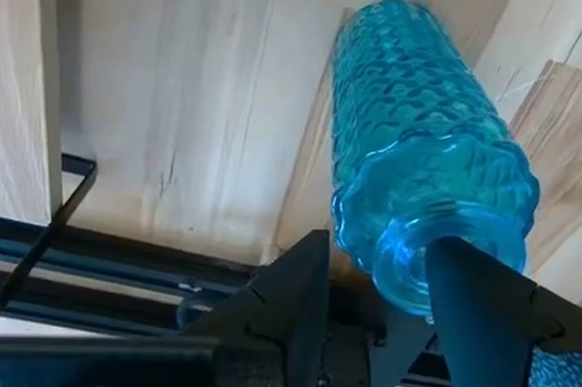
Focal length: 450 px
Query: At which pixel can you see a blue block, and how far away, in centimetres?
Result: not in this picture
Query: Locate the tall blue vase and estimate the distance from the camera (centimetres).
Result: (430, 198), 9.7 cm
